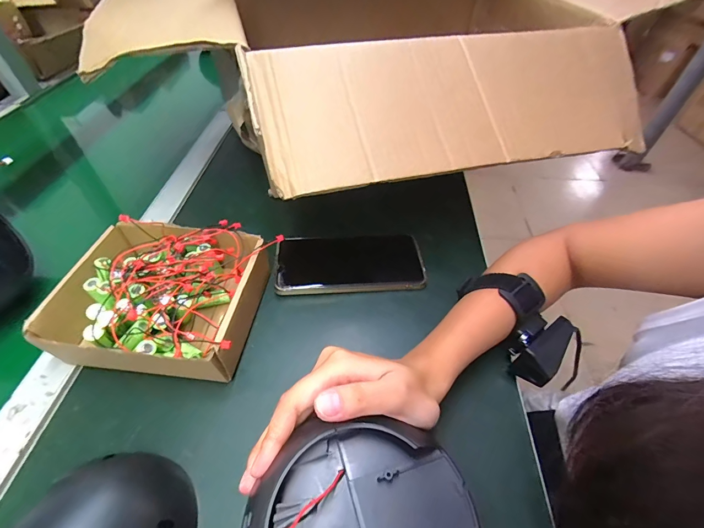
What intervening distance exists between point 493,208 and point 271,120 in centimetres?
161.4

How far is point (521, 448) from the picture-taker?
27.4cm

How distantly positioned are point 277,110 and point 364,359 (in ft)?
0.78

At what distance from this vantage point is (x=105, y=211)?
2.909 feet

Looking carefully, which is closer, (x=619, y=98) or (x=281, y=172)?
(x=281, y=172)

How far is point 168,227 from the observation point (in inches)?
13.64

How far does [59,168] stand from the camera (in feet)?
2.56

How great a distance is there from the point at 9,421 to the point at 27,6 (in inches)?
41.60

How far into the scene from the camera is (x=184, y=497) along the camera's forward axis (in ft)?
0.80

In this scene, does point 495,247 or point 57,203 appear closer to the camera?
point 57,203

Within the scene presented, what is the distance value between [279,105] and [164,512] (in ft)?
1.10

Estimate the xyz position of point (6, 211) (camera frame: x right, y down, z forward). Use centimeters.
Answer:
(-73.5, -11.2, 71.3)

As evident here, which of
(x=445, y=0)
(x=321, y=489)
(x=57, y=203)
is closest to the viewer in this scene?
(x=321, y=489)

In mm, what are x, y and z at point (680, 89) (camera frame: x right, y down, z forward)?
(1635, -870, 1664)

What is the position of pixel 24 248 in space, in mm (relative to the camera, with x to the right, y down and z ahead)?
(-358, -17, 365)

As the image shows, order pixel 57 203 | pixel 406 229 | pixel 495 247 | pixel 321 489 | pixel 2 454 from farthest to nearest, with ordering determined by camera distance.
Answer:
pixel 495 247 > pixel 57 203 > pixel 406 229 > pixel 2 454 > pixel 321 489

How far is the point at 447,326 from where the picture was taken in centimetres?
27.1

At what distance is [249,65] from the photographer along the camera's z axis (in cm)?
31.9

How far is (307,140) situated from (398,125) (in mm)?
90

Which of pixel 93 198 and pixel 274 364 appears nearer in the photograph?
pixel 274 364

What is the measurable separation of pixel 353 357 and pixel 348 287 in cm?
15.1

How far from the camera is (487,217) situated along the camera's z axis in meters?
1.74

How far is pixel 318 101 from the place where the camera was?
0.32 m
